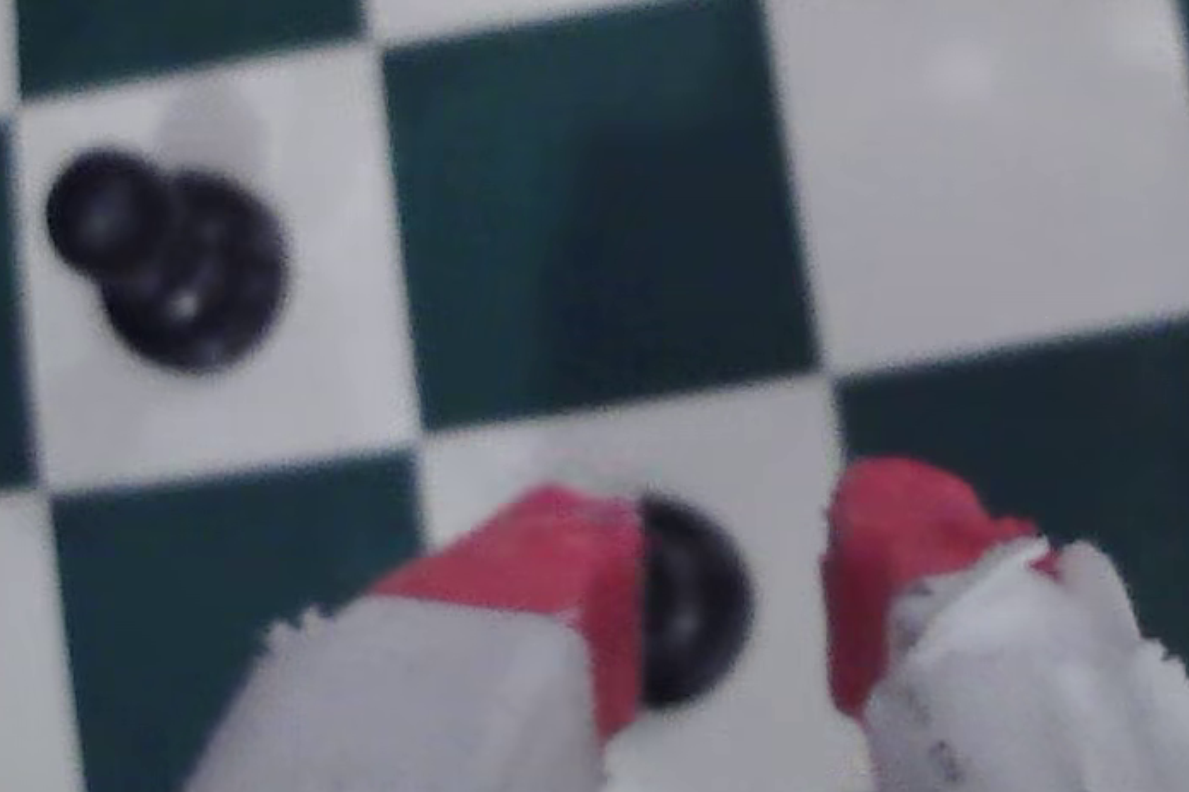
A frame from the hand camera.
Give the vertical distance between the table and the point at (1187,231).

around 0.0 cm

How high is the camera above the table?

around 18.6 cm

